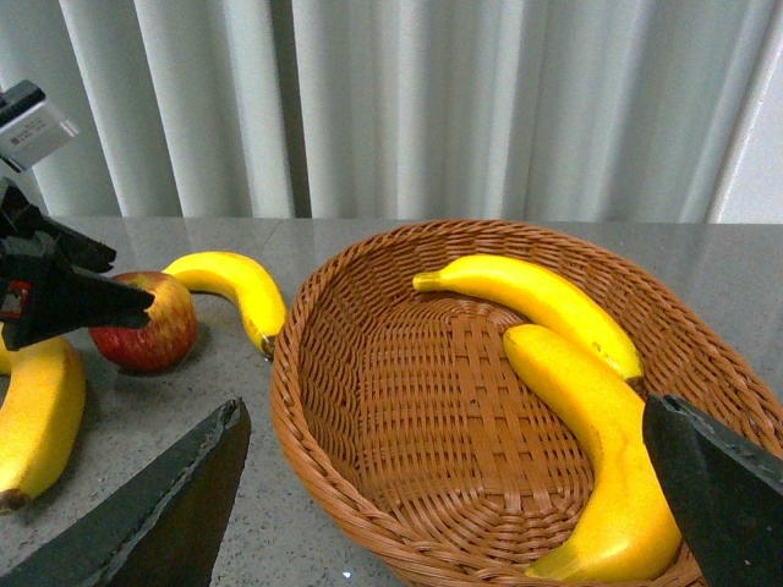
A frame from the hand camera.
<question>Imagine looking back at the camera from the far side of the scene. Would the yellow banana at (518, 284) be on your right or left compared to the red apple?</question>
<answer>left</answer>
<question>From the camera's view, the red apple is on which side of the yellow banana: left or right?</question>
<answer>left</answer>
